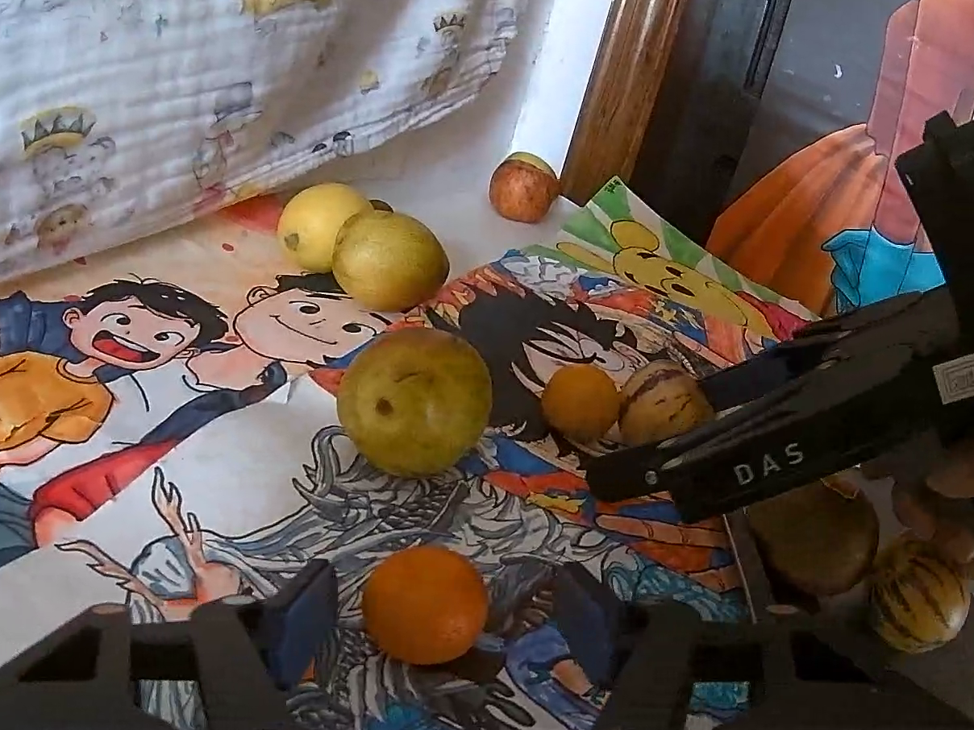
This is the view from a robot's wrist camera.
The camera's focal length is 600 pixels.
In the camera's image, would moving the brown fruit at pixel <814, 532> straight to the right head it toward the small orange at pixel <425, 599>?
No.

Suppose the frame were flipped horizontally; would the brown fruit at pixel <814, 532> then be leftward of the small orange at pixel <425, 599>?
Yes.

